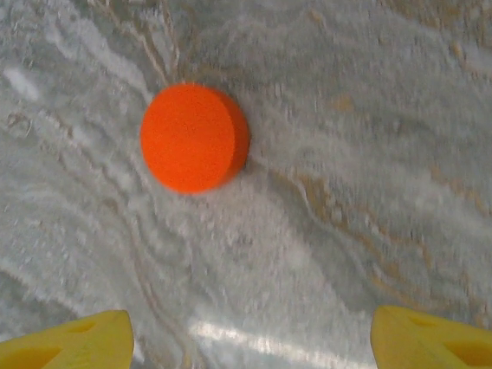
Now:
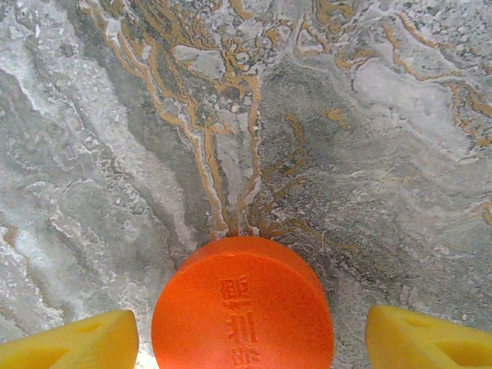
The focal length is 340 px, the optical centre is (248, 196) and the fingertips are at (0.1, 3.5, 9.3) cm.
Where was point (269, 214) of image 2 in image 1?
[188, 67]
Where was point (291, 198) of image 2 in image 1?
[197, 53]
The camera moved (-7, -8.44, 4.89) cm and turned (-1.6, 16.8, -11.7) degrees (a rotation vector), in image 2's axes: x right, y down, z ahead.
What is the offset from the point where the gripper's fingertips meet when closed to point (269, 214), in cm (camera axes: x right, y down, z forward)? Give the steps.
Match in image 1: (188, 67)
Lens distortion: small
Without the rotation = (188, 67) rotated by (1.6, -16.8, 11.7) degrees = (108, 22)
Parallax in y = 22 - 214 = -192 px
Pixels from centre = 22 - 196 = -174 px
Depth = (focal length * move down - pixels from centre * move ahead) / parallax = (340 * (-8.44) - (-174) * 4.89) / (-192) = (-2869.6 - (-850.86)) / (-192) = -2018.74 / (-192) = 10.5 cm
Right of the camera = (x - centre x) * depth / focal length = (269 - 248) * 10.5 / 340 = 0.6 cm
Down from the camera = (y - centre y) * depth / focal length = (214 - 196) * 10.5 / 340 = 0.6 cm
From the fingertips = (right, down, depth) - fingertips = (0.6, 0.6, 10.5) - (0.1, 3.5, 9.3) = (0.5, -2.9, 1.2) cm
Would the fingertips close on that exact spot? no
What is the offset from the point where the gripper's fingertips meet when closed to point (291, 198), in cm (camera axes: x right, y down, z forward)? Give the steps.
Match in image 1: (197, 53)
Lens distortion: small
Without the rotation = (197, 53) rotated by (1.6, -16.8, 11.7) degrees = (122, 11)
Parallax in y = 11 - 198 = -187 px
Pixels from centre = 11 - 196 = -185 px
Depth = (focal length * move down - pixels from centre * move ahead) / parallax = (340 * (-8.44) - (-185) * 4.89) / (-187) = (-2869.6 - (-904.65)) / (-187) = -1964.95 / (-187) = 10.5 cm
Right of the camera = (x - centre x) * depth / focal length = (291 - 248) * 10.5 / 340 = 1.3 cm
Down from the camera = (y - centre y) * depth / focal length = (198 - 196) * 10.5 / 340 = 0.1 cm
From the fingertips = (right, down, depth) - fingertips = (1.3, 0.1, 10.5) - (0.1, 3.5, 9.3) = (1.2, -3.4, 1.2) cm
Would the fingertips close on that exact spot? no
